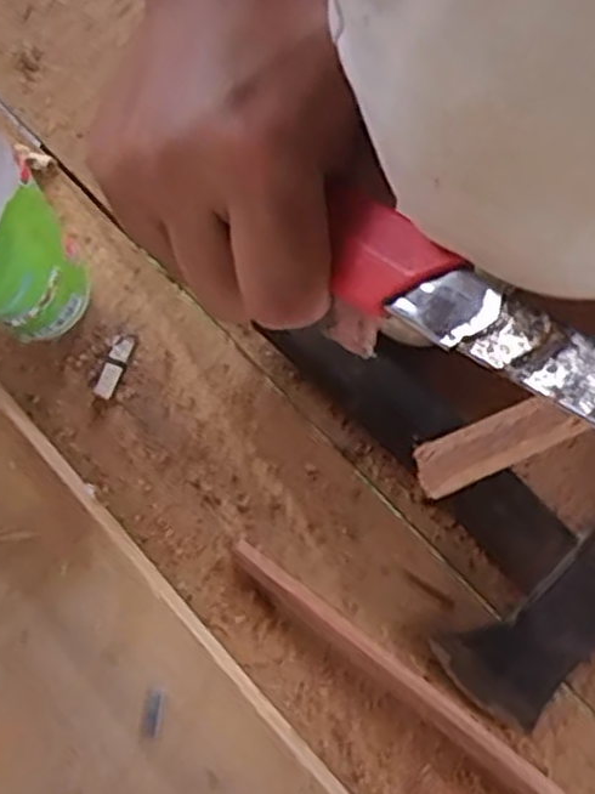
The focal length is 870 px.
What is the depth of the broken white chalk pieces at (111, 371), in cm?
50.6
